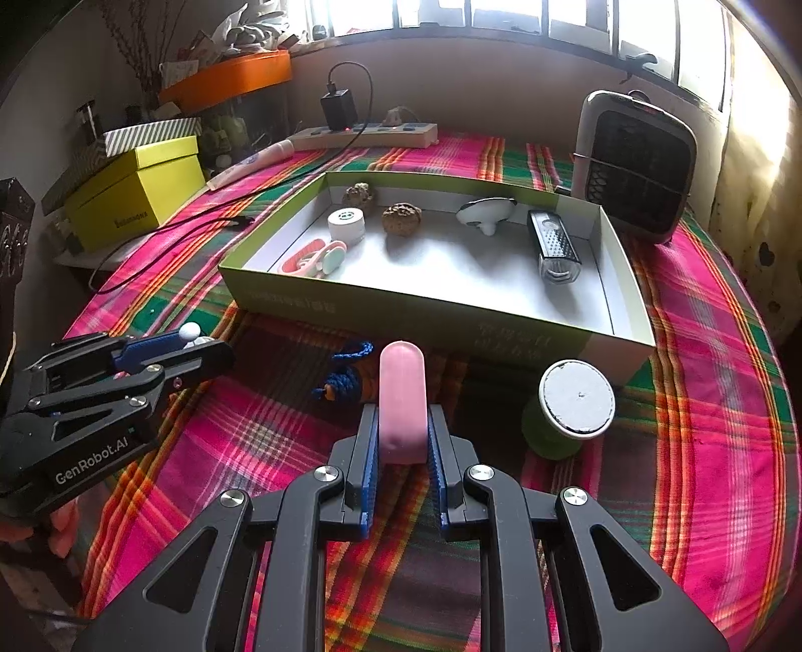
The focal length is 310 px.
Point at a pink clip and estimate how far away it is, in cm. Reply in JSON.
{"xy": [402, 372], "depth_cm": 11.6}
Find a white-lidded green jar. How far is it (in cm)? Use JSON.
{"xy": [572, 408], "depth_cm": 9.8}
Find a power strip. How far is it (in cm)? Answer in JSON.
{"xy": [410, 134], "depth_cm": 37.5}
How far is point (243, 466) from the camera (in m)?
0.12
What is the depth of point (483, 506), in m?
0.07
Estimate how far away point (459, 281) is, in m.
0.19
